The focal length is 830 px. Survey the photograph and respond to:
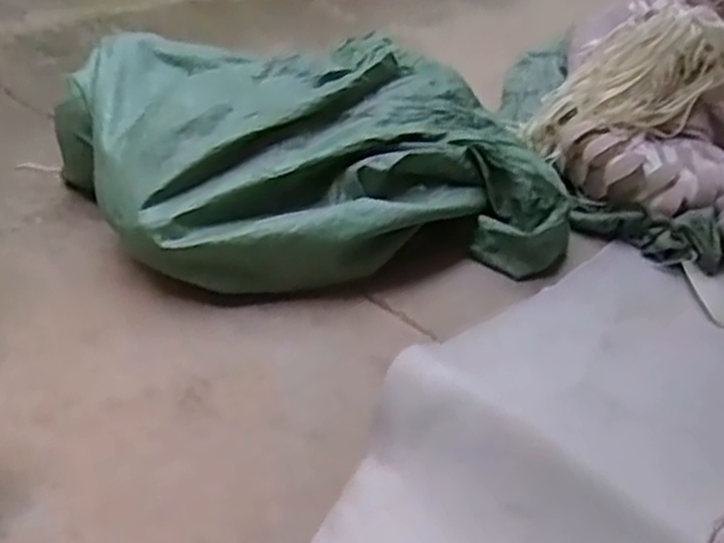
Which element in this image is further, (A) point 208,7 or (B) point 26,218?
(A) point 208,7

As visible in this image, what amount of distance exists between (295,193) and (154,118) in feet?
0.818

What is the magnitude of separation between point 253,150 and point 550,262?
54.8 centimetres

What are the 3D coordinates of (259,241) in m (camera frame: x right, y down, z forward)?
(-0.152, -0.045, 1.231)

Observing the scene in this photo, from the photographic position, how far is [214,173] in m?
1.288

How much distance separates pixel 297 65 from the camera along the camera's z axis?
1.534 metres

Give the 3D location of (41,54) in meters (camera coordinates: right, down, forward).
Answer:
(-0.778, -0.527, 2.009)

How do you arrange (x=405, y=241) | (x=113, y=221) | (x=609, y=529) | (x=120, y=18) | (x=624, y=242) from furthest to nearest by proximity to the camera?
(x=120, y=18), (x=624, y=242), (x=405, y=241), (x=113, y=221), (x=609, y=529)

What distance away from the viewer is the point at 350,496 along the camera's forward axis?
998mm

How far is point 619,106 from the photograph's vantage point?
66.08 inches

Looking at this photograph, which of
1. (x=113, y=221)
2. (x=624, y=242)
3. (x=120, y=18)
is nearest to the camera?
(x=113, y=221)

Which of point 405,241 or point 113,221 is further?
point 405,241

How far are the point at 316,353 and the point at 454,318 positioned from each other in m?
0.245

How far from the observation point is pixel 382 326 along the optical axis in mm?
1312

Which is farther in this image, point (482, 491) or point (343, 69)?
point (343, 69)

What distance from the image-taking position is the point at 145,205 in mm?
1241

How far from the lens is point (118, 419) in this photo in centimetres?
108.0

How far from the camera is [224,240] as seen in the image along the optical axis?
1212mm

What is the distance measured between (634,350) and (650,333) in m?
0.042

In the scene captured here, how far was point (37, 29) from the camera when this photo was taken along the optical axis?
2.164 meters

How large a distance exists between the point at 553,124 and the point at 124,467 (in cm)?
117.9

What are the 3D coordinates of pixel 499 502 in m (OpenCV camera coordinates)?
(0.162, 0.271, 0.978)

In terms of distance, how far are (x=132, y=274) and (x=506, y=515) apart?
71.1 cm
